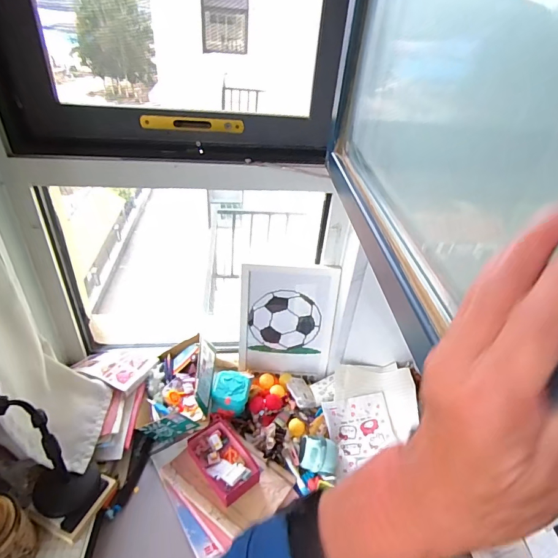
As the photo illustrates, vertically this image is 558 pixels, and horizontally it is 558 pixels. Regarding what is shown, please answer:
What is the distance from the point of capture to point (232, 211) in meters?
2.321

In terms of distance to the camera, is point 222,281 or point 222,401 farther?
point 222,281

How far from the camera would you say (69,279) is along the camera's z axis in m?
0.889

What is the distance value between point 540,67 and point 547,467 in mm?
570

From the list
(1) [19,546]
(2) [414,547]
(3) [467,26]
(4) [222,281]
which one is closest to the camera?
(2) [414,547]

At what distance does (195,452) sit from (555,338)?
793 mm

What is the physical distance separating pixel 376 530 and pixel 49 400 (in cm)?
75.7

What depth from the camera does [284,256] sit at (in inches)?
95.06

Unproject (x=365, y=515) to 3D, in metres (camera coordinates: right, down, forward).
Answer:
(0.048, 0.130, 0.214)

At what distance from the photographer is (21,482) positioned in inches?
28.58

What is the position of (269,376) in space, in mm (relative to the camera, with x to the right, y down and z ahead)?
(-24, 249, 997)

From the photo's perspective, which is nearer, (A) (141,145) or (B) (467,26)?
(B) (467,26)

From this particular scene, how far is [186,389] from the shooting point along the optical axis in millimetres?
903

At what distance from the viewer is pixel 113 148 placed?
0.746 metres

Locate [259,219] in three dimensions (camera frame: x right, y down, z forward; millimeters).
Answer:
(-123, -368, 2396)

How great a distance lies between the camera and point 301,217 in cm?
238.8

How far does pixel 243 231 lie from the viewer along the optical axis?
2376 mm

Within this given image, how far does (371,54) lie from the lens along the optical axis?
1.922 feet

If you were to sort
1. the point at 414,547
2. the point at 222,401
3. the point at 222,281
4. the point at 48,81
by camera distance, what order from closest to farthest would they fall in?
1. the point at 414,547
2. the point at 48,81
3. the point at 222,401
4. the point at 222,281

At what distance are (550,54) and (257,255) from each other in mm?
1947

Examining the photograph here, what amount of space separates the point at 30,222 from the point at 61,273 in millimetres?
129

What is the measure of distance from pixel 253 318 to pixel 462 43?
0.673 metres

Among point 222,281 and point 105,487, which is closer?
point 105,487
